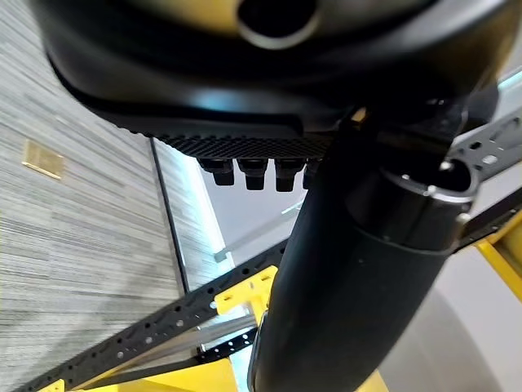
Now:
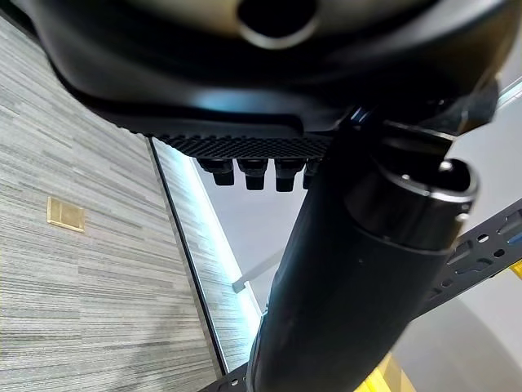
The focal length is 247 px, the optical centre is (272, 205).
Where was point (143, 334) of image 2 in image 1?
[115, 286]
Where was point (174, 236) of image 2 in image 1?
[158, 199]
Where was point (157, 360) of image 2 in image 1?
[127, 311]
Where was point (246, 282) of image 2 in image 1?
[228, 253]
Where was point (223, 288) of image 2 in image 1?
[204, 256]
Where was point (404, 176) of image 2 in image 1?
on the gripper
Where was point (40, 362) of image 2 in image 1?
[3, 294]
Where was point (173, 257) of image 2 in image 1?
[155, 219]
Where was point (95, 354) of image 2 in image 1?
[61, 296]
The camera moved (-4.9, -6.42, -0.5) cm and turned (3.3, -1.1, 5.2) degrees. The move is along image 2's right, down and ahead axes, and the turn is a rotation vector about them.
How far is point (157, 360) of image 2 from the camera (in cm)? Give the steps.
In image 1: (127, 311)
Lens distortion: small
Without the rotation = (127, 311) rotated by (-3.3, 1.1, -5.2) degrees = (140, 340)
Parallax in y = 340 − 360 = -20 px
Pixels from centre = 340 − 205 = 135 px
Depth = (focal length × move down − pixels from centre × move ahead) ÷ parallax = (247 × (-6.42) − 135 × (-0.5)) ÷ (-20) = (-1585.74 − (-67.5)) ÷ (-20) = -1518.24 ÷ (-20) = 75.9 cm
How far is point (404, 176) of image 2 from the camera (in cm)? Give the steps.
In image 1: it moves with the camera, so can't triangulate
Depth by eye ≈ 4.8 cm
